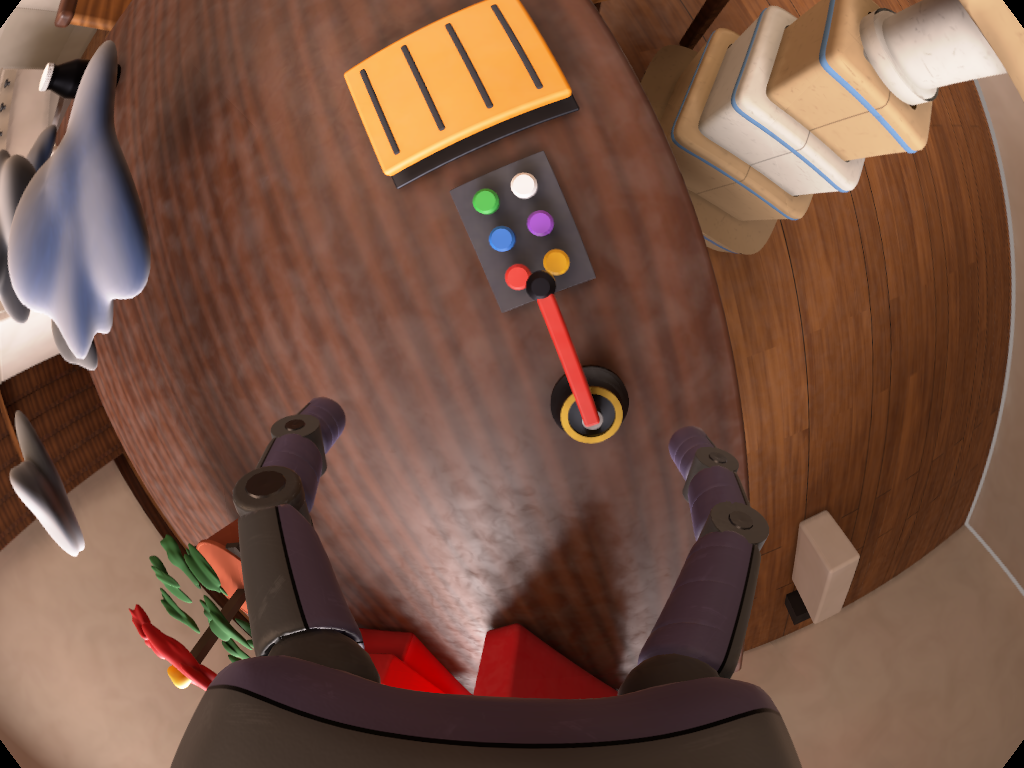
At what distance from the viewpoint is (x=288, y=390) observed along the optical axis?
0.513 metres

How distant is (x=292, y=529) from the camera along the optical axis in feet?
0.216

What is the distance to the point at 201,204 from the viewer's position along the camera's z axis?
0.414 metres

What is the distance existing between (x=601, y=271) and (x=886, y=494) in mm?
2260

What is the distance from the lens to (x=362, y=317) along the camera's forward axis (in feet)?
1.495

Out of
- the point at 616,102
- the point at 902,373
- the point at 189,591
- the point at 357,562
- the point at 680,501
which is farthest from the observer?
the point at 189,591

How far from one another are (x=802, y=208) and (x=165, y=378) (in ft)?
4.490

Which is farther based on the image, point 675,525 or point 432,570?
point 432,570

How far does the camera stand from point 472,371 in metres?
0.465

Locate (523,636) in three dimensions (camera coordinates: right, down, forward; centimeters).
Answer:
(2.3, 49.8, 62.6)

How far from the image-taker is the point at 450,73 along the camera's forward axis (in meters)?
0.298

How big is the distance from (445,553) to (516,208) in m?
0.542

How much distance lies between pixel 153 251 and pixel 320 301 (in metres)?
0.452

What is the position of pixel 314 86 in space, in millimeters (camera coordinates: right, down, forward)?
(-264, -398, 341)

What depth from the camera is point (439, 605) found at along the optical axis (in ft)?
2.168

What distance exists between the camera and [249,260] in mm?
442

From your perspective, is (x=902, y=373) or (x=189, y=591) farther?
(x=189, y=591)

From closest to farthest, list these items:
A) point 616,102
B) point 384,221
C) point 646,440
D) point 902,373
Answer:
1. point 616,102
2. point 384,221
3. point 646,440
4. point 902,373

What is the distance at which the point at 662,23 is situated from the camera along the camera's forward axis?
2.477 ft

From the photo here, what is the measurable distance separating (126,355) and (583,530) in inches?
42.20

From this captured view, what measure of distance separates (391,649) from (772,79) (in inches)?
50.54

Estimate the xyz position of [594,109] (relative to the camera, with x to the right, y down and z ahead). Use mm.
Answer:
(91, -304, 333)
